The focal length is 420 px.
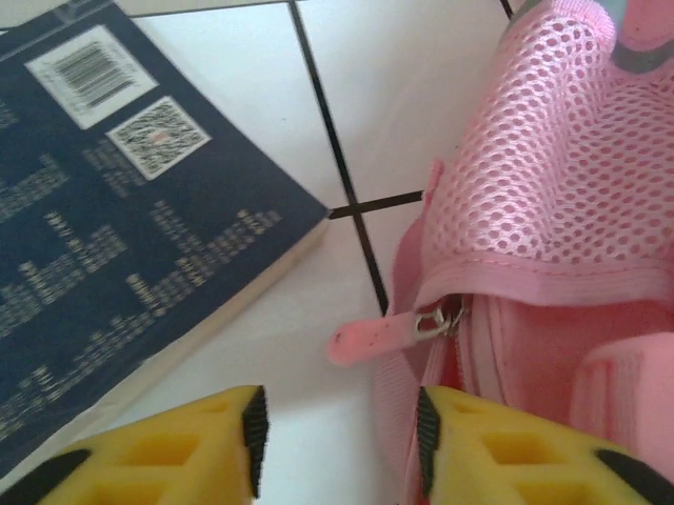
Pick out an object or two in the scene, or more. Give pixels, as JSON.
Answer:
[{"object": "mesh pocket", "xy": [548, 179]}]

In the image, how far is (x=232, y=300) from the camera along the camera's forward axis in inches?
4.76

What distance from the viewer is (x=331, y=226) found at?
15.1 cm

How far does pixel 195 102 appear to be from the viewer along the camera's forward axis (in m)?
0.146

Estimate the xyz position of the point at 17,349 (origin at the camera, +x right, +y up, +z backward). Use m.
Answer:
(-0.086, -0.026, -0.112)

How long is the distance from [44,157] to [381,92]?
0.124m

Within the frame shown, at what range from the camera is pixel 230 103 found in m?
0.159

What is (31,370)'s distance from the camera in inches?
4.33

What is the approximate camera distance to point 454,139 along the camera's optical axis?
0.168 meters

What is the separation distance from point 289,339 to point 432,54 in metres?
0.134

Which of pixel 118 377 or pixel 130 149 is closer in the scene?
pixel 118 377

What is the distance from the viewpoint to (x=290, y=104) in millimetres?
162

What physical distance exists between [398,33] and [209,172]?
10.6 centimetres

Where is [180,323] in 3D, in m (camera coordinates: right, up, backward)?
(-0.043, -0.019, -0.116)

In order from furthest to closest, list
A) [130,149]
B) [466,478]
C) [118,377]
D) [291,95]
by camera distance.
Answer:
[291,95]
[130,149]
[118,377]
[466,478]

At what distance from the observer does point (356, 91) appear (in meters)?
0.168

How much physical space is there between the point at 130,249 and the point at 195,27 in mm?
99

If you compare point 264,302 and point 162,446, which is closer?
point 162,446
